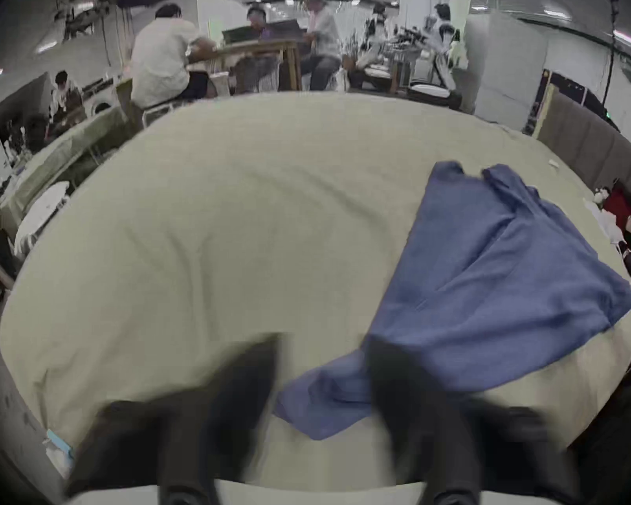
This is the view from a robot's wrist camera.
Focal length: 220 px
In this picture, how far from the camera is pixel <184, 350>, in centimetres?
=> 17.3 centimetres
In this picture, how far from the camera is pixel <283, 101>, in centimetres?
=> 67.4 centimetres
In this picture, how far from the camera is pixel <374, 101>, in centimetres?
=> 69.8 centimetres
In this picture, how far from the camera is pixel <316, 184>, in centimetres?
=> 32.9 centimetres
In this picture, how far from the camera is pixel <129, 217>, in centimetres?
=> 29.3 centimetres
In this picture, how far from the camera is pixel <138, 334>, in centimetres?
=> 17.7 centimetres
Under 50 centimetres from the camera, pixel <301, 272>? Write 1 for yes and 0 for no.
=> 1
